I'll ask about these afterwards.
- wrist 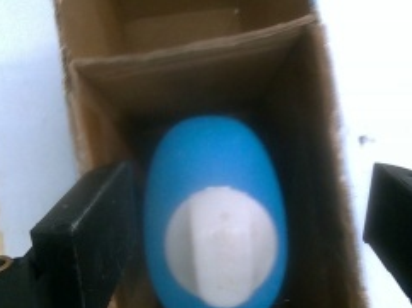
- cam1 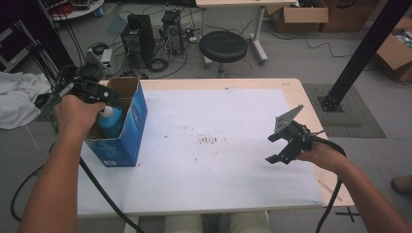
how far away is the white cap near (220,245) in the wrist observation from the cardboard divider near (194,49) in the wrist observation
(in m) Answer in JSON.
{"answer_m": 0.083}
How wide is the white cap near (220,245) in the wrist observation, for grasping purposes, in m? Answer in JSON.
{"answer_m": 0.032}
